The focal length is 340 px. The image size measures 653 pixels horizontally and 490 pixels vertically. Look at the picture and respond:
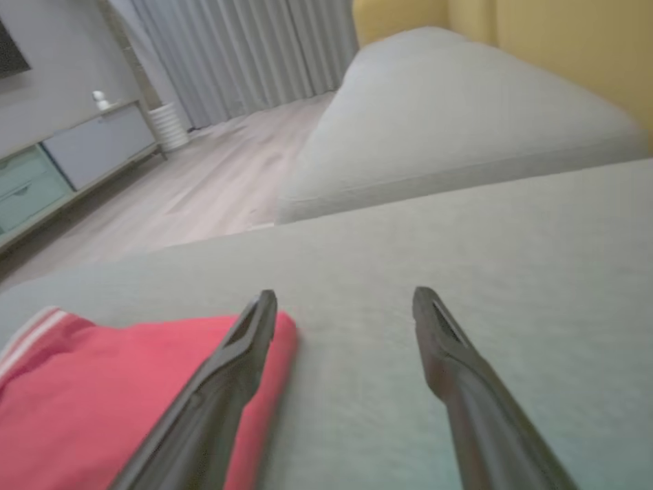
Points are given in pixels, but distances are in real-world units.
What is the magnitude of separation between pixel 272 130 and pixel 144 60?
1495 millimetres

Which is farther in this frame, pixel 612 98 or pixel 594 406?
pixel 612 98

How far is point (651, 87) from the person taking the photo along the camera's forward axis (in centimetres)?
44.2

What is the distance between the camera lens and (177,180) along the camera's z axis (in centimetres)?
224.1

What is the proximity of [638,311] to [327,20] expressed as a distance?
11.821ft

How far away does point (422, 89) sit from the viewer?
73.2 centimetres

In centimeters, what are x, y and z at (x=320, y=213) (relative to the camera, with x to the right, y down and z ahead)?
(-0.9, -4.7, 52.6)

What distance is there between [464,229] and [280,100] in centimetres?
366.4

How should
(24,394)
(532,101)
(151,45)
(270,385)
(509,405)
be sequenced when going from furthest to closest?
(151,45)
(532,101)
(24,394)
(270,385)
(509,405)

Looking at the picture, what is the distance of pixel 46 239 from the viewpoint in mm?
2057

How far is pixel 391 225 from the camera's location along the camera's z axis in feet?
0.978

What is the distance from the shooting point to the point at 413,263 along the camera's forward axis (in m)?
0.236

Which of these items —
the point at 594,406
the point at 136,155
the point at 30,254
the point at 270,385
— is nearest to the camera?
the point at 594,406

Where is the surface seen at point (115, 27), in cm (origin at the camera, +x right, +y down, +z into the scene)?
(-165.7, -171.0, 280.7)

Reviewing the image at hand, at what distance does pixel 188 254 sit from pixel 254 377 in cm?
32.8

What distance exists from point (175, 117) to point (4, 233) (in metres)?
1.785

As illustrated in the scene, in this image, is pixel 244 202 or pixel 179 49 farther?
pixel 179 49

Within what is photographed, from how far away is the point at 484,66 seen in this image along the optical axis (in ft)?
2.507

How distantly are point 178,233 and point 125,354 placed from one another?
4.534 feet

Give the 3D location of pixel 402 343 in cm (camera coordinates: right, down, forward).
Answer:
(4.2, 5.4, 18.1)

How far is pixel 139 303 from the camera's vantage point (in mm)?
312

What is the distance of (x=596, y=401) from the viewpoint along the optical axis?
12.8cm

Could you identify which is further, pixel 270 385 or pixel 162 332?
pixel 162 332
